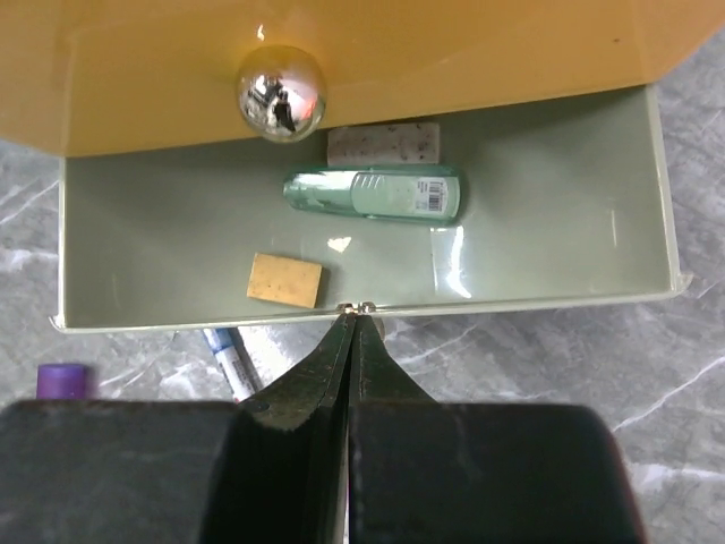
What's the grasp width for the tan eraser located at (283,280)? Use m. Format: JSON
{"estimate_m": 0.022}

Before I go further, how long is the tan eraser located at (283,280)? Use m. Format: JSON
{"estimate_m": 0.034}

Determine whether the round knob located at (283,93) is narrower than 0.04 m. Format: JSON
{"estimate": true}

